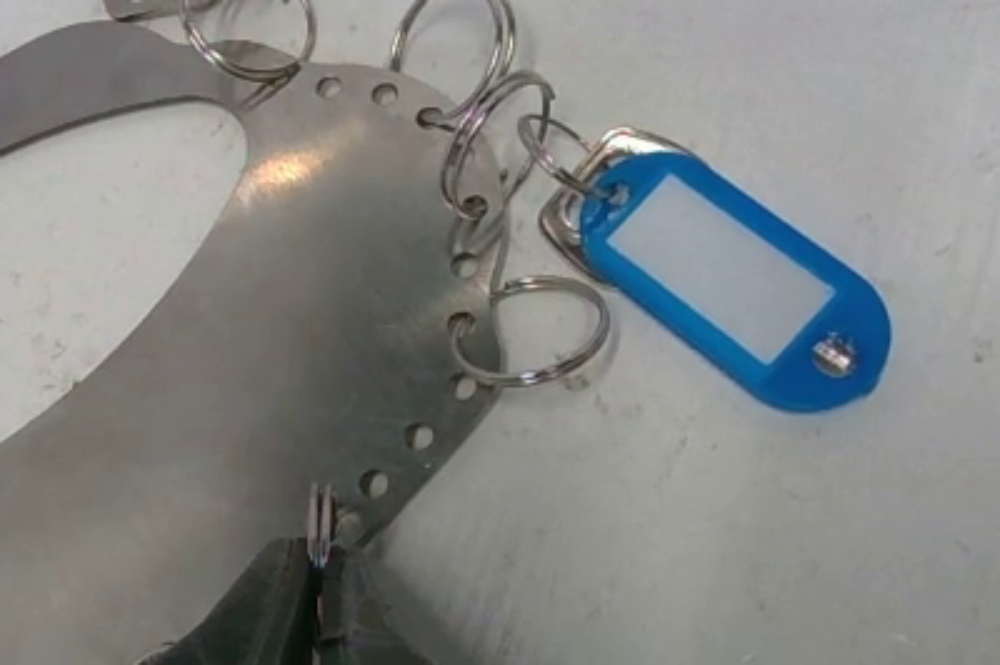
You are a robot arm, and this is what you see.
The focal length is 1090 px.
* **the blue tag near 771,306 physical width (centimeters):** 2
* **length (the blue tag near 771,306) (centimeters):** 5
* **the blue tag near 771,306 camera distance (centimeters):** 15
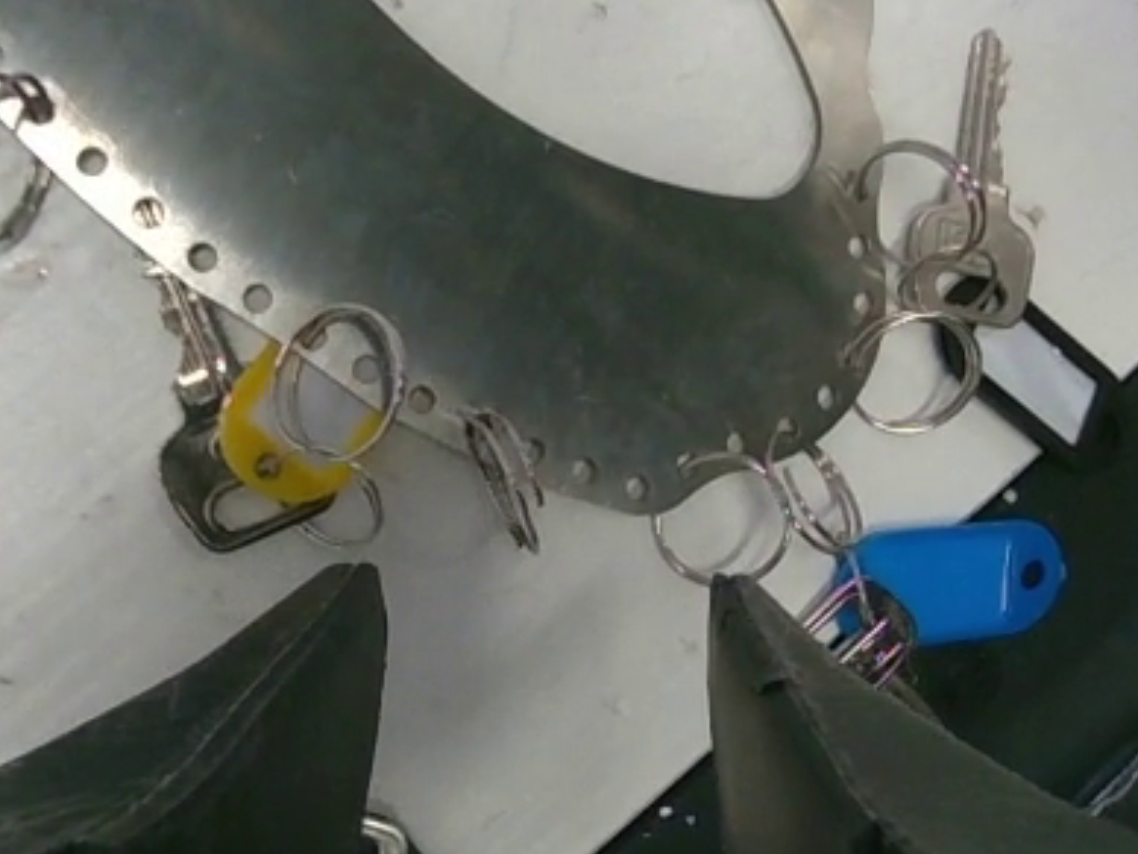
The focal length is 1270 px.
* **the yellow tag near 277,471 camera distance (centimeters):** 19
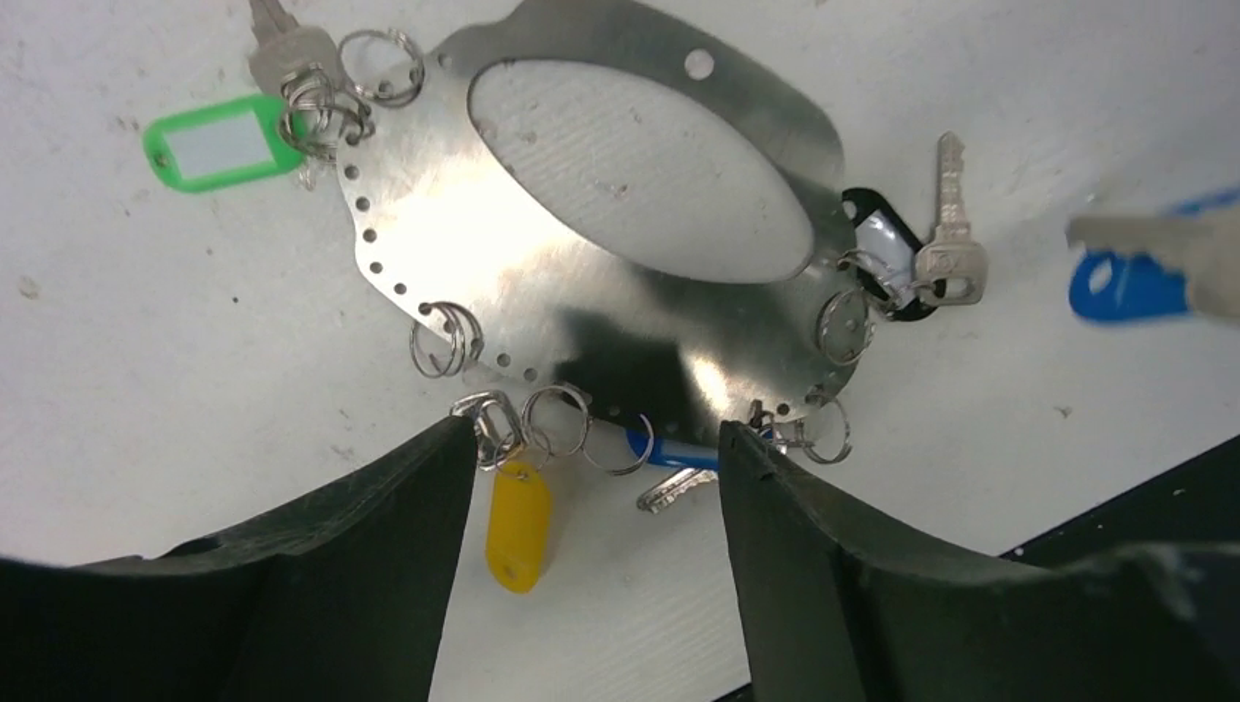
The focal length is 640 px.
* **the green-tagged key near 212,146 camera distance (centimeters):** 19
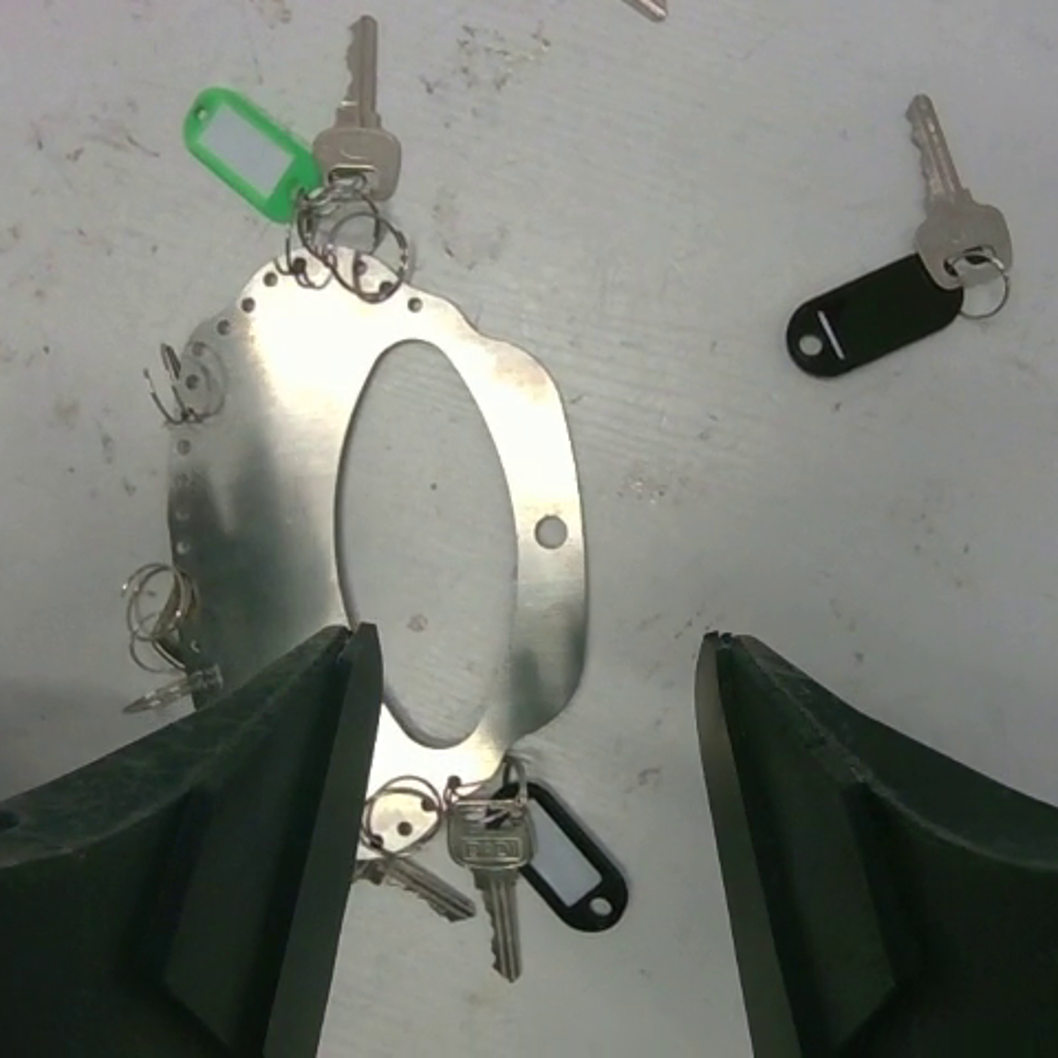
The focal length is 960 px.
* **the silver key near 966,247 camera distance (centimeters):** 25
